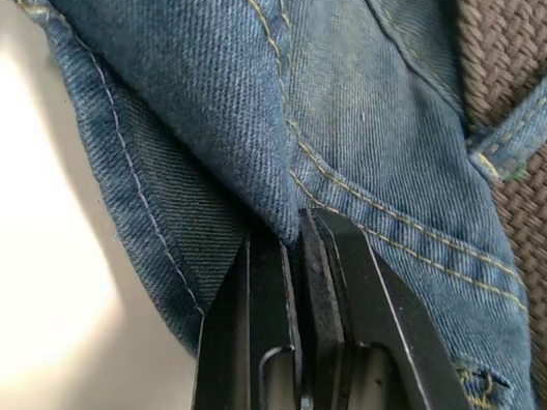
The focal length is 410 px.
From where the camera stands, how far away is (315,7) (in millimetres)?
119

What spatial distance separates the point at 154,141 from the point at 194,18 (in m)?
0.028

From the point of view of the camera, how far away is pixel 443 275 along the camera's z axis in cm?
10.5

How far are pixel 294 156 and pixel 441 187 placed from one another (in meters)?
0.044

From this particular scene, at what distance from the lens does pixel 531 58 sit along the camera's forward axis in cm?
12.1

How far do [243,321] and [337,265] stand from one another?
19 mm

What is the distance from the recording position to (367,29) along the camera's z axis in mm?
130

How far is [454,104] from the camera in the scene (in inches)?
5.01

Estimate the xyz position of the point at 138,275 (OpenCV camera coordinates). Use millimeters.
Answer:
(-32, 17, 94)

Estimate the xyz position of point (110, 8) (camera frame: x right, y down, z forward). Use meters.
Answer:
(-0.029, -0.035, 0.072)

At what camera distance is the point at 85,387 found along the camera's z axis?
8.2 cm

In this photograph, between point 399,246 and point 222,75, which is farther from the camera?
point 399,246

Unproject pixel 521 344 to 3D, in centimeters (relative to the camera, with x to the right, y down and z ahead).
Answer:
(6.2, 3.5, 10.1)

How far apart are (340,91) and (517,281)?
0.072m

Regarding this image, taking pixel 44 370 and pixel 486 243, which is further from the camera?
pixel 486 243

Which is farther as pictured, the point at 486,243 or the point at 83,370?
the point at 486,243

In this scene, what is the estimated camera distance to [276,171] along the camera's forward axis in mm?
75

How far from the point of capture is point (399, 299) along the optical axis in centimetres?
6.6

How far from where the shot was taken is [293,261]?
75mm

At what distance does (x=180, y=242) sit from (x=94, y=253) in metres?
0.021

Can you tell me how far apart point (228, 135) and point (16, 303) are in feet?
0.186
